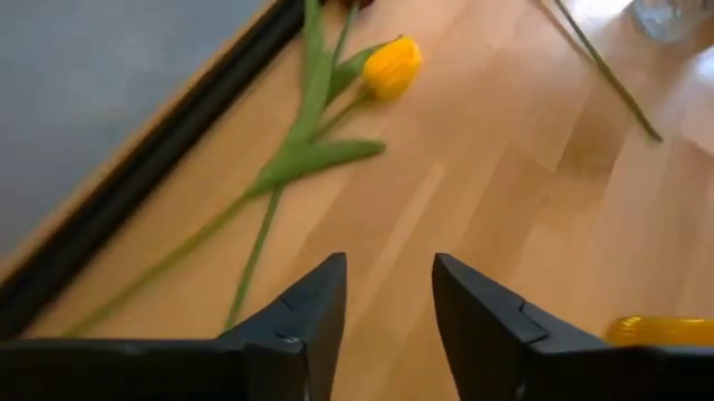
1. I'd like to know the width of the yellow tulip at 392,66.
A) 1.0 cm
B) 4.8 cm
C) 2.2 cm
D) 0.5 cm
B
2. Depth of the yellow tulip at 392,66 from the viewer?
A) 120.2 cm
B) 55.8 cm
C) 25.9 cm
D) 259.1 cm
C
